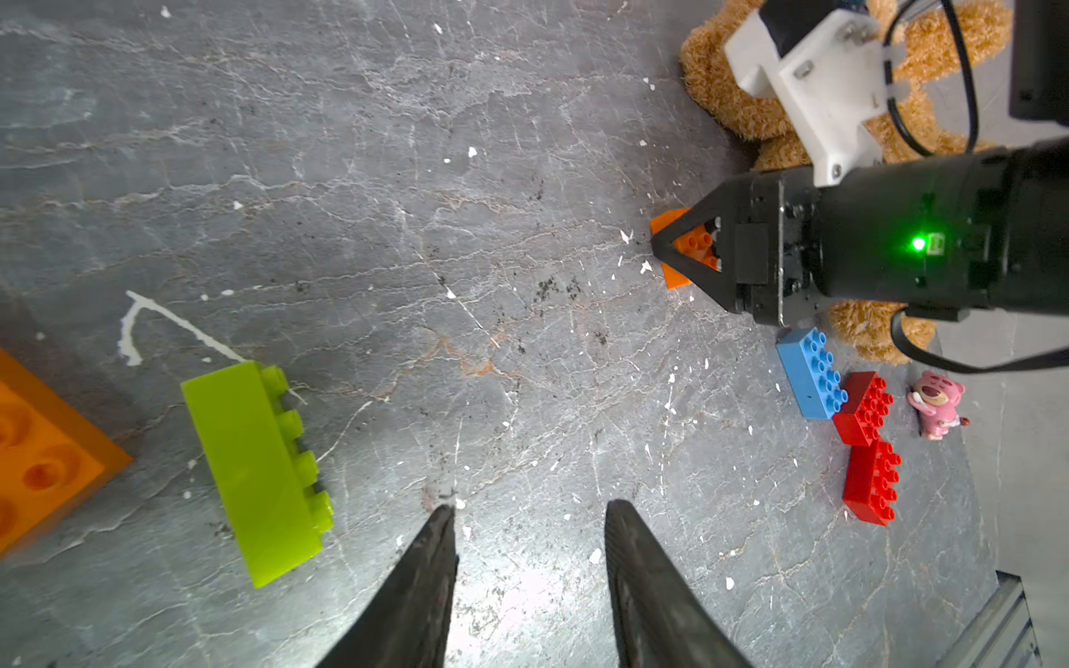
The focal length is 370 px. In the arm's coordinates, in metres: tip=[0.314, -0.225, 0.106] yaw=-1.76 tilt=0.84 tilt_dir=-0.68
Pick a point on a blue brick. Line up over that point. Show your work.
Blue brick: pixel (809, 376)
Where the gripper would land: (533, 529)
Gap right in the picture ≈ 0.288 m
Gap up in the picture ≈ 0.056 m
Picture right, in the arm's axes = (cos(yaw), sin(yaw)) = (cos(-1.76), sin(-1.76)) = (-0.188, -0.982)
Picture up, in the arm's axes = (-sin(yaw), cos(yaw)) = (0.982, -0.188)
Move = gap right × picture right + gap up × picture up = 0.288 × (-0.188, -0.982) + 0.056 × (0.982, -0.188) = (0.001, -0.293) m
Goal = tip + move = (0.314, -0.225) + (0.001, -0.293) = (0.315, -0.518) m
Length of the move = √(0.001² + (-0.293)²) = 0.293 m
Lined up before the move (within 0.02 m)? 0.293 ≥ 0.02, so no
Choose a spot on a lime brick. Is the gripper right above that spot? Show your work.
Lime brick: pixel (255, 468)
Where the gripper would land: (533, 529)
Gap right in the picture ≈ -0.068 m
Gap up in the picture ≈ 0.011 m
Picture right, in the arm's axes = (cos(yaw), sin(yaw)) = (cos(-1.76), sin(-1.76)) = (-0.188, -0.982)
Picture up, in the arm's axes = (-sin(yaw), cos(yaw)) = (0.982, -0.188)
Move = gap right × picture right + gap up × picture up = -0.068 × (-0.188, -0.982) + 0.011 × (0.982, -0.188) = (0.024, 0.065) m
Goal = tip + move = (0.314, -0.225) + (0.024, 0.065) = (0.338, -0.160) m
Length of the move = √(0.024² + 0.065²) = 0.069 m
Lined up (within 0.02 m)? 0.069 ≥ 0.02, so no
